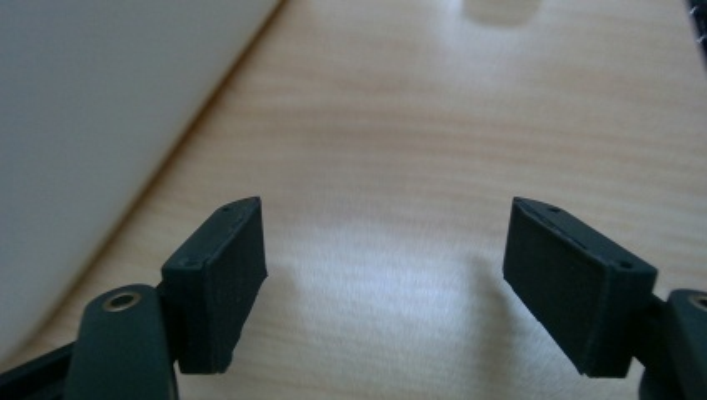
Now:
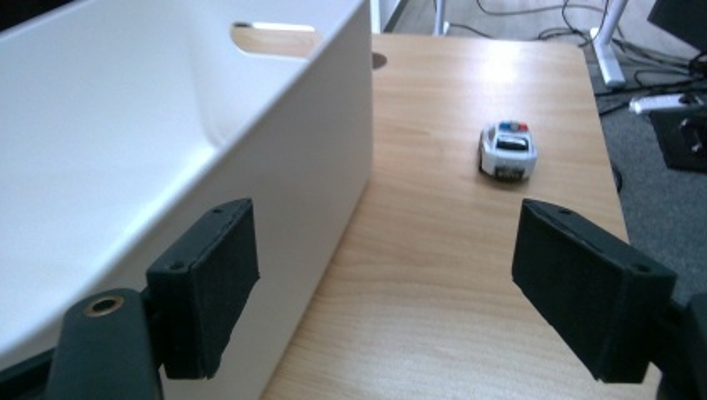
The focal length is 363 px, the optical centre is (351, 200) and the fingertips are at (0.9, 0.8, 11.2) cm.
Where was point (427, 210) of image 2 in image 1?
[389, 20]
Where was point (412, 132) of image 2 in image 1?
out of view
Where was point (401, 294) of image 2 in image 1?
[338, 131]
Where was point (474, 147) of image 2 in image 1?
out of view
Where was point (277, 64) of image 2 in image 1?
out of view
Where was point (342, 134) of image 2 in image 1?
out of view
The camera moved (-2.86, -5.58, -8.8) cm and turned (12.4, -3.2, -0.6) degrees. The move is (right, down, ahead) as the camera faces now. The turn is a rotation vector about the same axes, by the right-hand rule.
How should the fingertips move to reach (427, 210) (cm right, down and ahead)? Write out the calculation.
Same point in image 1: (389, 20)
Lens distortion: small
Without the rotation = (389, 20) rotated by (-12.4, 3.2, 0.6) degrees = (407, 109)
Shift in y = 109 − 210 = -101 px
Pixels from centre = 109 − 200 = -91 px
Depth = (focal length × move down − pixels from centre × move ahead) / shift = (363 × (-5.58) − (-91) × (-8.8)) / (-101) = (-2025.54 − 800.8) / (-101) = -2826.34 / (-101) = 28.0 cm
Right of the camera = (x − centre x) × depth / focal length = (427 − 351) × 28.0 / 363 = 5.9 cm
Down from the camera = (y − centre y) × depth / focal length = (210 − 200) × 28.0 / 363 = 0.8 cm
From the fingertips = (right, down, depth) − fingertips = (5.9, 0.8, 28.0) − (0.9, 0.8, 11.2) = (5.0, 0.0, 16.8) cm
Between the fingers? no
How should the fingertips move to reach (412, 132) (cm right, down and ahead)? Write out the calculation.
Same point in image 1: out of view, so can't triangulate
Depth ≈ 34.6 cm
Right of the camera = (x − centre x) × depth / focal length = (412 − 351) × 34.6 / 363 = 5.8 cm
Down from the camera = (y − centre y) × depth / focal length = (132 − 200) × 34.6 / 363 = -6.5 cm
From the fingertips = (right, down, depth) − fingertips = (5.8, -6.5, 34.6) − (0.9, 0.8, 11.2) = (4.9, -7.3, 23.4) cm
Between the fingers? no
